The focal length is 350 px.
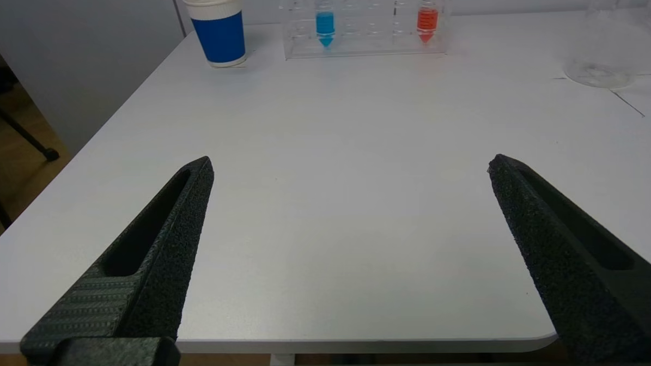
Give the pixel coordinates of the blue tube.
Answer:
[324,12]

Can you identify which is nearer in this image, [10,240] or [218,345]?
[218,345]

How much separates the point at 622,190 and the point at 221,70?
0.49 metres

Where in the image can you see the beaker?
(609, 43)

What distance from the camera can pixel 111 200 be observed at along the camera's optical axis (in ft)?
1.04

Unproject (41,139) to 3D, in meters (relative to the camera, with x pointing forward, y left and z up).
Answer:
(1.744, 1.420, 0.219)

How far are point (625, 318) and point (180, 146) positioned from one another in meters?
0.38

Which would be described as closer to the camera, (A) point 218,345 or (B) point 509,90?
(A) point 218,345

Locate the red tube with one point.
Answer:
(427,10)

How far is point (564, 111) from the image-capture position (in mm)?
371

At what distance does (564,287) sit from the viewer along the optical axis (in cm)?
8.0

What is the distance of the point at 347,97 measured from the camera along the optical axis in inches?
16.79

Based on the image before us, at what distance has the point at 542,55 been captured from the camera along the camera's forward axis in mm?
481

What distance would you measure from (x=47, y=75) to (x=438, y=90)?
2.920ft

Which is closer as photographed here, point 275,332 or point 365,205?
point 275,332

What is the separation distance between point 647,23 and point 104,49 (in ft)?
3.03

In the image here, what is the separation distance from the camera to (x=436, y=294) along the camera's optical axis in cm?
22.8

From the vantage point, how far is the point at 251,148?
0.36 m

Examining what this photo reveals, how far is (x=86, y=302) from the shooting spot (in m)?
0.07

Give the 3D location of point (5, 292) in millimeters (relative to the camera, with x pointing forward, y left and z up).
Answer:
(253, 230, -79)
